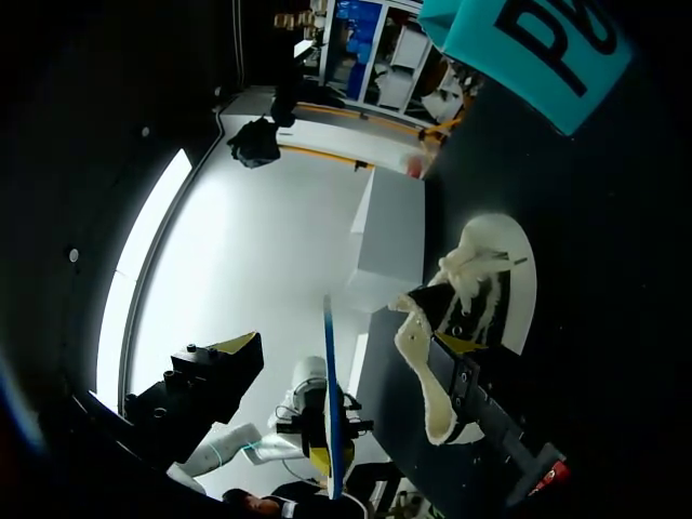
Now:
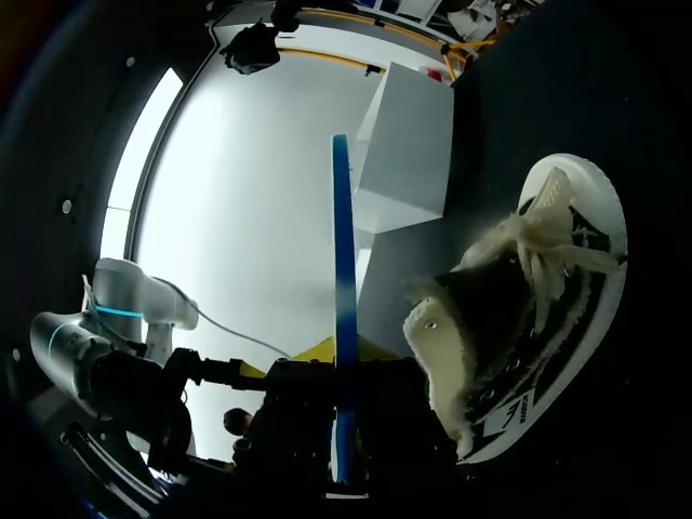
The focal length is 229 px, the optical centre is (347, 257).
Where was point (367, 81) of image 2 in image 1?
[355, 177]
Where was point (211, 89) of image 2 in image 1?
[217, 175]
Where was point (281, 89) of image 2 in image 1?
[281, 183]
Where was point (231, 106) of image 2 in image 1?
[236, 196]
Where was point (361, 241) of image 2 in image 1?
[359, 327]
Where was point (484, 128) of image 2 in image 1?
[446, 211]
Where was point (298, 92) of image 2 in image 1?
[296, 187]
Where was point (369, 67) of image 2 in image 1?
[357, 163]
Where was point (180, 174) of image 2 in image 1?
[185, 254]
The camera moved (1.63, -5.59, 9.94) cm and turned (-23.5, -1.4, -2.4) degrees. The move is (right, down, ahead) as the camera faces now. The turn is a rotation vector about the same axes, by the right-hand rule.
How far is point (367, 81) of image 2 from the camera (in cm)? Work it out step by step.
In image 1: (355, 177)
Lens distortion: too large to triangulate
Depth by eye ≈ 145.5 cm
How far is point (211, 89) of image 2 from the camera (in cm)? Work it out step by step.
In image 1: (217, 175)
Lens distortion: too large to triangulate
Depth by eye ≈ 135.7 cm
